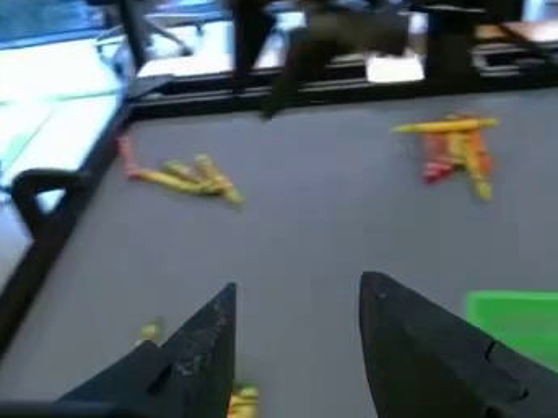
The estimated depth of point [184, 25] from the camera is 3.02 meters.
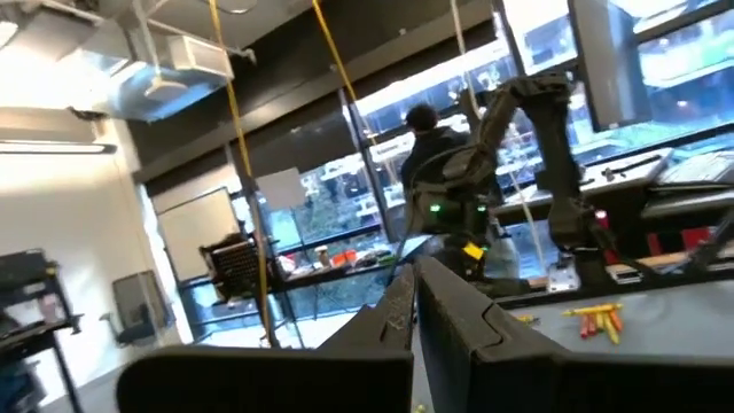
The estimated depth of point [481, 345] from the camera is 0.06 meters.
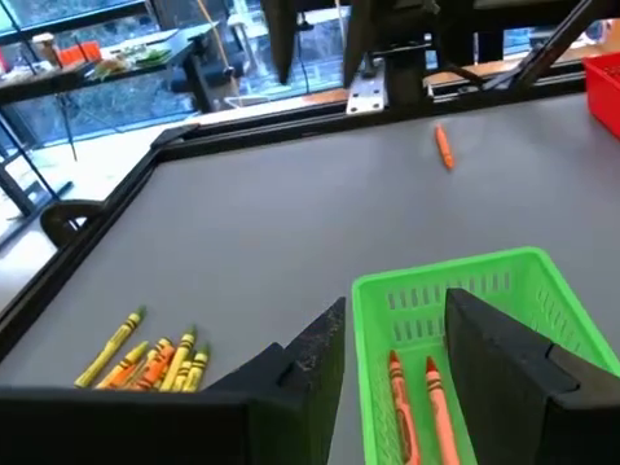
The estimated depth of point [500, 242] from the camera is 0.32 meters.
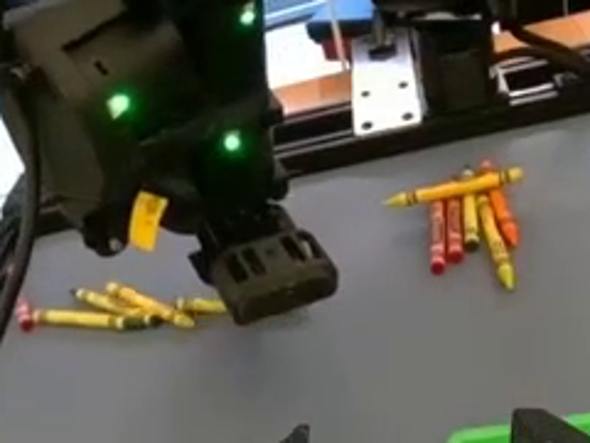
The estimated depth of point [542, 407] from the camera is 0.37 meters.
